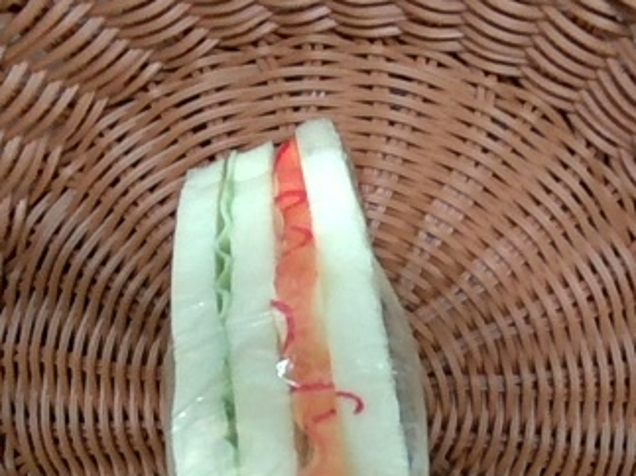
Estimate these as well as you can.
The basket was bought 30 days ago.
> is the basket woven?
Yes, the basket is woven.
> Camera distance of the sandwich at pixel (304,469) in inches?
5.8 in
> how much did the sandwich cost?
can't tell from the photo
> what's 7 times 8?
7 times 8 is 56.
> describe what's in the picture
A layered sandwich with white bread and red-orange and green fillings, in clear wrap, sits in a brown woven basket.
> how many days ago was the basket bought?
The basket was bought 30 days ago.
